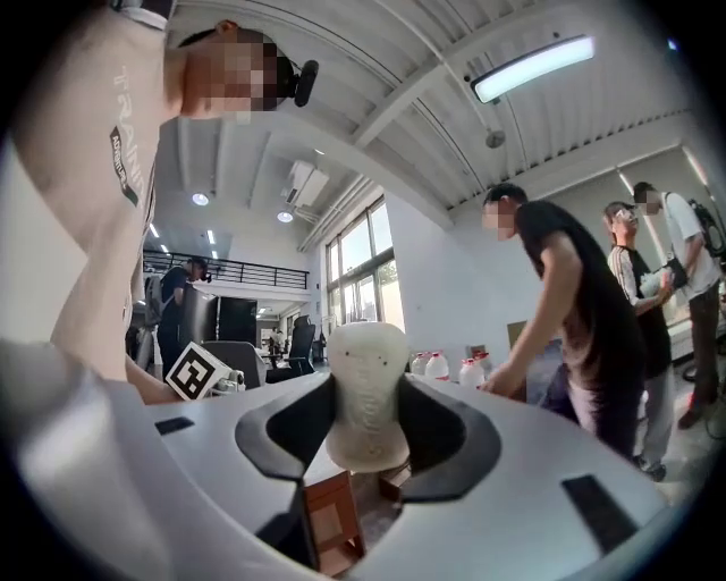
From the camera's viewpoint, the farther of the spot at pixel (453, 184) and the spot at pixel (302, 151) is the spot at pixel (302, 151).
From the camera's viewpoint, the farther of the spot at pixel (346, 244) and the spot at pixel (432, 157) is the spot at pixel (346, 244).
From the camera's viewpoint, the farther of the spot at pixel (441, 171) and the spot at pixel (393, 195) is the spot at pixel (393, 195).
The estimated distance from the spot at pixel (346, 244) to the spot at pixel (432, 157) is 419 centimetres.
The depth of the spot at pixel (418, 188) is 189 centimetres.
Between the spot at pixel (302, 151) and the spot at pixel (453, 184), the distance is 450 centimetres.
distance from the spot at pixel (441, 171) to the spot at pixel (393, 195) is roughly 203 centimetres
